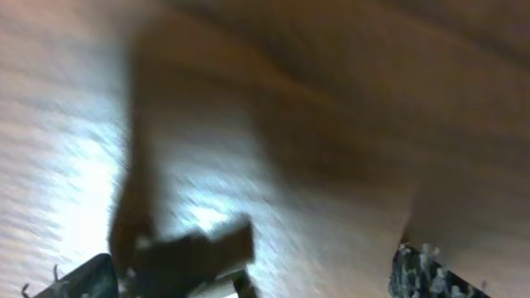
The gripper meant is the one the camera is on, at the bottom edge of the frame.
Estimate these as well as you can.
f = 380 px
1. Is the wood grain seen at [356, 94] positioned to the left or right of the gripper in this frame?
The answer is right.
